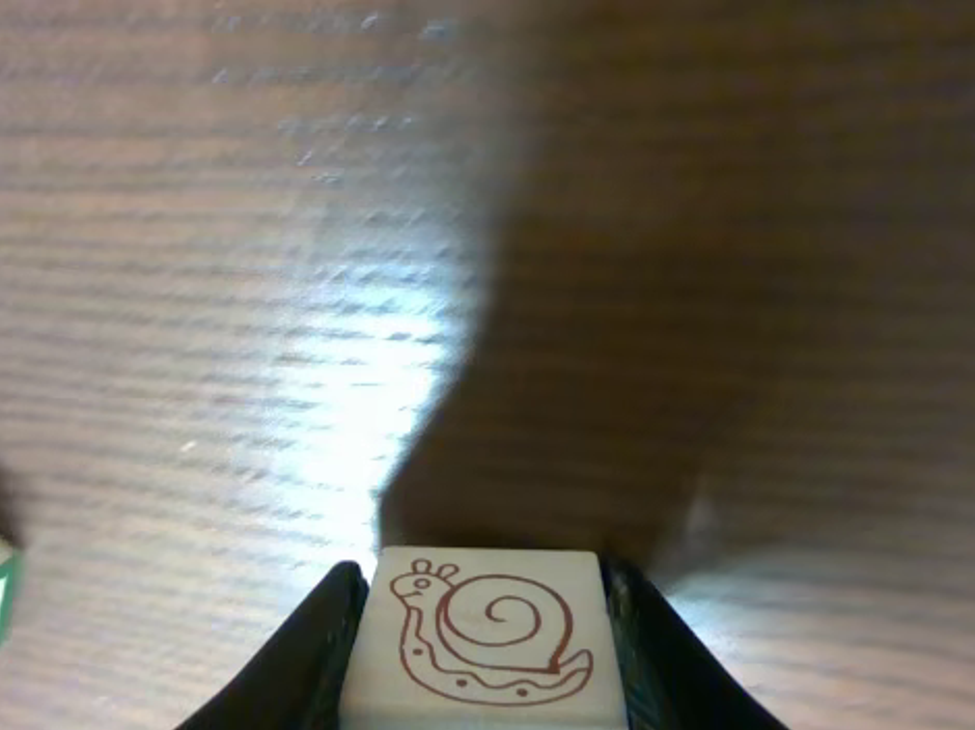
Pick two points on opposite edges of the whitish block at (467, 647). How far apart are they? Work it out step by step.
Actual size ≈ 3.0 cm
Edge pixels: (353, 647), (613, 647)
Apparent size = 613 - 353 = 260 px
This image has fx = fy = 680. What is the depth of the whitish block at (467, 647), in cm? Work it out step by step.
Depth = focal length * actual size / apparent size = 680 * 3.0 / 260 = 7.8 cm
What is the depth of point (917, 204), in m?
0.068
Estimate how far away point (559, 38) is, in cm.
7.0
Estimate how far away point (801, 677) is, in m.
0.094
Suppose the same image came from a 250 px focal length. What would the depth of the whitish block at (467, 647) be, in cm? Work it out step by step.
Depth = focal length * actual size / apparent size = 250 * 3.0 / 260 = 2.9 cm
